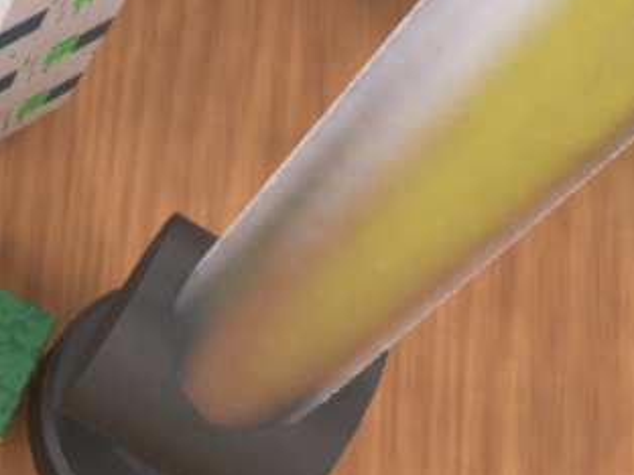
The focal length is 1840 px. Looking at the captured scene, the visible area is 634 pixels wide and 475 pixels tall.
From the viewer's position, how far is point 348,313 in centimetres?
58.0

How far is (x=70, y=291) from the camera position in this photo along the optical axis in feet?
2.632

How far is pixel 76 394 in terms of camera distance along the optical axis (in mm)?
679

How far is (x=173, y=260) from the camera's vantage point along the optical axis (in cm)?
67.6

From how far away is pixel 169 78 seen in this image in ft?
2.802

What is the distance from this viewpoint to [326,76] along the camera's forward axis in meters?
0.883

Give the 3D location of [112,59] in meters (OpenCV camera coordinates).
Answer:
(-0.094, -0.082, 0.847)

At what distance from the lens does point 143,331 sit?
2.187 ft

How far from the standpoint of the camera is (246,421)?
666 mm

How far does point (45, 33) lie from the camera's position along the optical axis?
709mm
